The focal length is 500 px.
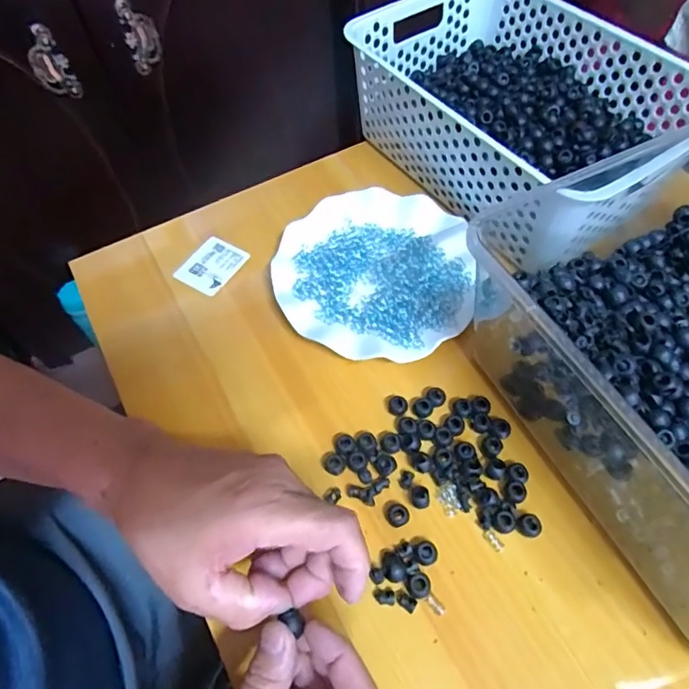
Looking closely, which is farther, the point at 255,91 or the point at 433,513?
the point at 255,91

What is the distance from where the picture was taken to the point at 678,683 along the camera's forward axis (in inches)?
11.80

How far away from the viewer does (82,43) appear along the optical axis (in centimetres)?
61.8

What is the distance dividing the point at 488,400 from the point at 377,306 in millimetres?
120

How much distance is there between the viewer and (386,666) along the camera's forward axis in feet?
1.022

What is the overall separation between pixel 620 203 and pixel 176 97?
0.635 meters

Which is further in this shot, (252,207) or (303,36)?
(303,36)

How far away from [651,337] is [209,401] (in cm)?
34.4

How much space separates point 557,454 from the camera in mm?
363

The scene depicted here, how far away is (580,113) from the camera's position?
47.4 centimetres

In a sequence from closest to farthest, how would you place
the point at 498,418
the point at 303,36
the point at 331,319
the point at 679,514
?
the point at 679,514 < the point at 498,418 < the point at 331,319 < the point at 303,36

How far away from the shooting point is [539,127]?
46.6 cm

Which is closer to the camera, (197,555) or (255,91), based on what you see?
(197,555)

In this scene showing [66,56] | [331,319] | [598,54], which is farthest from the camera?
[66,56]

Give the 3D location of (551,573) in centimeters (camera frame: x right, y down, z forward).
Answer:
(13.6, 15.0, 33.0)

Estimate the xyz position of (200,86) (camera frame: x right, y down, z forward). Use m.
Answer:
(-0.215, -0.386, 0.752)

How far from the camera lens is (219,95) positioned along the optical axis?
2.544 feet

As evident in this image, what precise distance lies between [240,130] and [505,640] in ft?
2.588

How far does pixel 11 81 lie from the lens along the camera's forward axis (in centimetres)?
61.8

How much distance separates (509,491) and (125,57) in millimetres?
688

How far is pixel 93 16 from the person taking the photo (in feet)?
1.980

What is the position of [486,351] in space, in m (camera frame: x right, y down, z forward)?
(0.114, 0.005, 0.407)

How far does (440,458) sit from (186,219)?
0.348 meters
